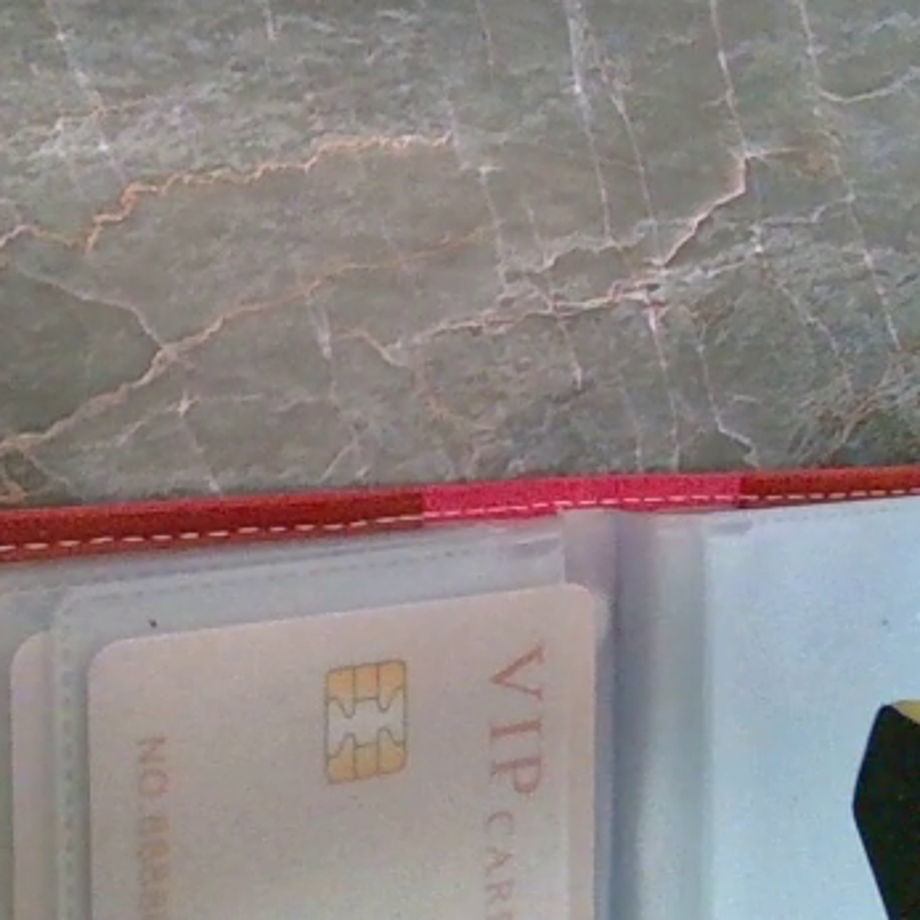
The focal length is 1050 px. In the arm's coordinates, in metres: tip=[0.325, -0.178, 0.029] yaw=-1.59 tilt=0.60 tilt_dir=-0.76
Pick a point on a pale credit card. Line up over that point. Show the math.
Pale credit card: at (343, 804)
Spot straight below the gripper: (308, 722)
Offset right in the image ≈ 0.003 m
Offset up in the image ≈ -0.009 m
Image right, in the arm's axes = (cos(yaw), sin(yaw)) = (cos(-1.59), sin(-1.59)) = (-0.019, -1.000)
Image up, in the arm's axes = (-sin(yaw), cos(yaw)) = (1.000, -0.019)
Move = offset right × image right + offset up × image up = 0.003 × (-0.019, -1.000) + (-0.009) × (1.000, -0.019) = (-0.009, -0.003) m
Target = tip + move = (0.325, -0.178) + (-0.009, -0.003) = (0.316, -0.181) m
Length of the move = √((-0.009)² + (-0.003)²) = 0.009 m
Lined up before moving (within 0.02 m)? 0.009 < 0.02, so yes
